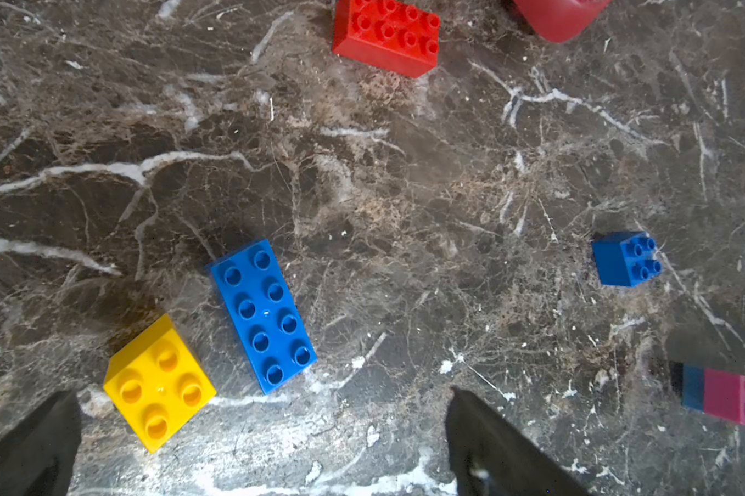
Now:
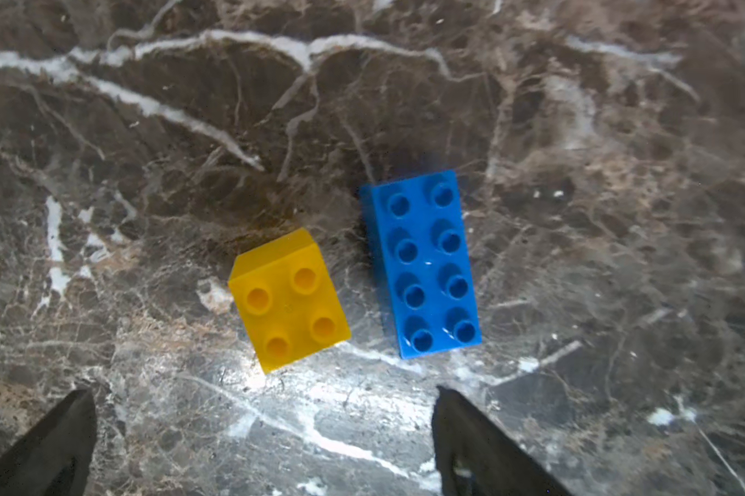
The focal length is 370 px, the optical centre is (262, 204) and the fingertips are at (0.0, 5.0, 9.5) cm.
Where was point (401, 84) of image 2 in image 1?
[219, 181]
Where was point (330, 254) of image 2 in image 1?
[194, 327]
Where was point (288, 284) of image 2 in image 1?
[156, 369]
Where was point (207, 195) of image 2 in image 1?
[72, 310]
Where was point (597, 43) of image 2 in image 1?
[339, 129]
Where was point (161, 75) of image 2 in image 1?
[6, 215]
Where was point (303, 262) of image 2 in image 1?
[166, 345]
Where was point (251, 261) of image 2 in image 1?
[123, 359]
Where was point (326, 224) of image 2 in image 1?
[185, 304]
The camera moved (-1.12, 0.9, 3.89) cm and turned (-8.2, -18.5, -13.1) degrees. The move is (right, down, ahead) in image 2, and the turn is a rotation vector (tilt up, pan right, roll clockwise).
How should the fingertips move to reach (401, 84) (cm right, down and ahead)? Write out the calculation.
In image 1: (219, 181)
Lens distortion: small
Without the rotation = (219, 181) rotated by (8.2, 18.5, 13.1) degrees = (352, 131)
Parallax in x = 352 - 401 = -49 px
Pixels from centre = 352 - 262 = 90 px
Depth = (focal length × move right - pixels from centre × move ahead) / parallax = (370 × (-1.12) - 90 × 3.89) / (-49) = (-414.4 - 350.1) / (-49) = -764.5 / (-49) = 15.6 cm
Right of the camera ≈ 5.9 cm
Down from the camera ≈ -4.7 cm
Offset = (right, down, depth) - fingertips = (5.9, -4.7, 15.6) - (0.0, 5.0, 9.5) = (5.9, -9.7, 6.1) cm
If I closed now, would that point be between the fingertips? no
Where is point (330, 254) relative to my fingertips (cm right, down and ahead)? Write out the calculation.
In image 1: (194, 327)
Lens distortion: small
Without the rotation = (194, 327) rotated by (8.2, 18.5, 13.1) degrees = (295, 265)
Parallax in x = 295 - 330 = -35 px
Pixels from centre = 295 - 262 = 33 px
Depth = (focal length × move right - pixels from centre × move ahead) / parallax = (370 × (-1.12) - 33 × 3.89) / (-35) = (-414.4 - 128.37) / (-35) = -542.77 / (-35) = 15.5 cm
Right of the camera = (x - centre x) × depth / focal length = (330 - 262) × 15.5 / 370 = 2.8 cm
Down from the camera = (y - centre y) × depth / focal length = (254 - 204) × 15.5 / 370 = 2.1 cm
Offset = (right, down, depth) - fingertips = (2.8, 2.1, 15.5) - (0.0, 5.0, 9.5) = (2.8, -2.9, 6.0) cm
If I closed now, would that point be between the fingertips? no
